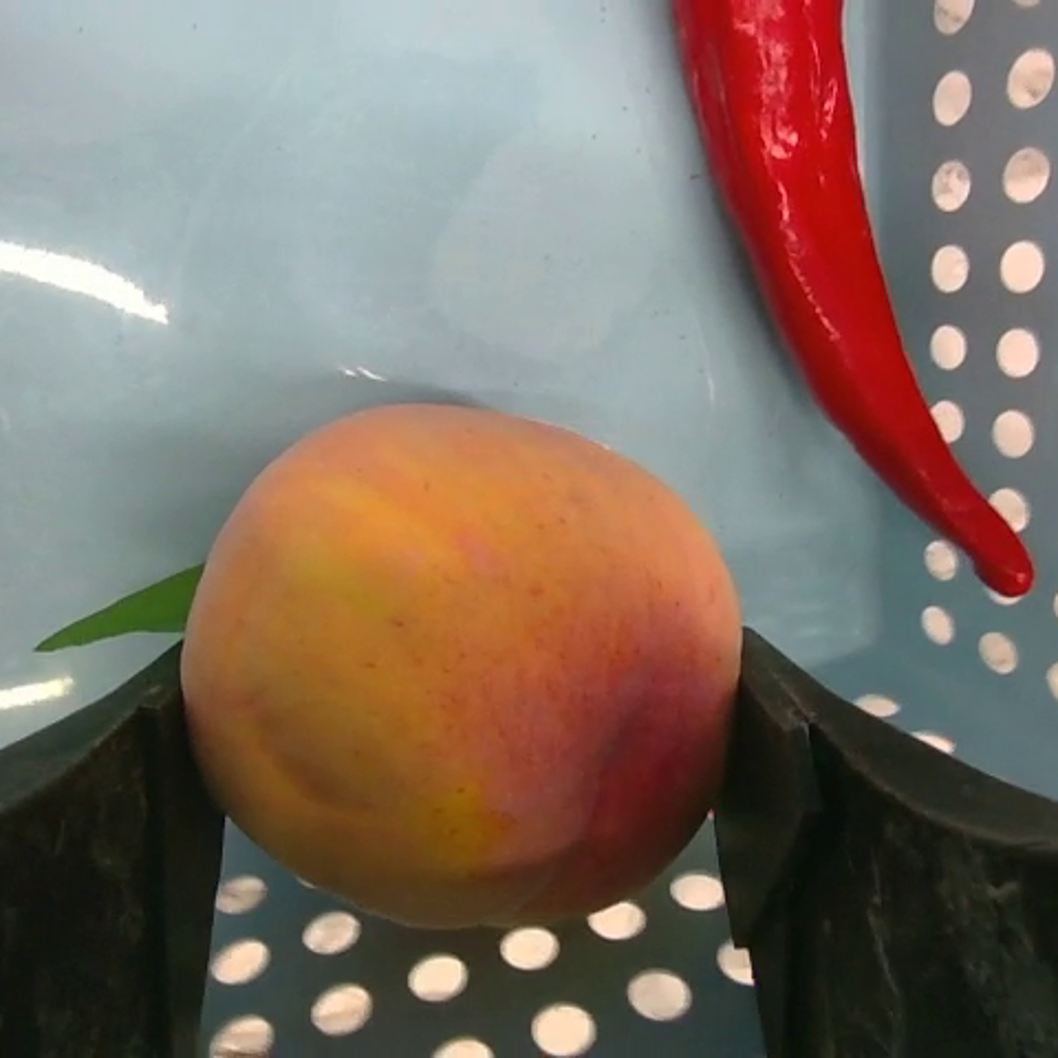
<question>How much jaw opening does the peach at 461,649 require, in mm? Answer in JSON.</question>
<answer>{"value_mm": 68}</answer>
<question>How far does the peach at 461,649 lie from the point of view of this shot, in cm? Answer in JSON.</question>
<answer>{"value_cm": 10.0}</answer>
